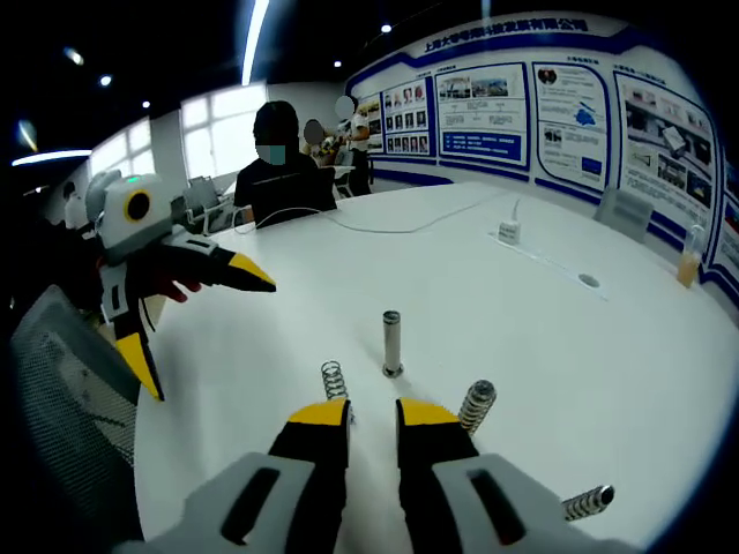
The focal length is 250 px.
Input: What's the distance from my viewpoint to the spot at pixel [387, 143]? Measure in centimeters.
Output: approx. 333.9cm
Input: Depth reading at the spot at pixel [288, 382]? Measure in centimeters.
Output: approx. 18.0cm
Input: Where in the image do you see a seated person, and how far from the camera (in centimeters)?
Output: [276, 161], 77.6cm
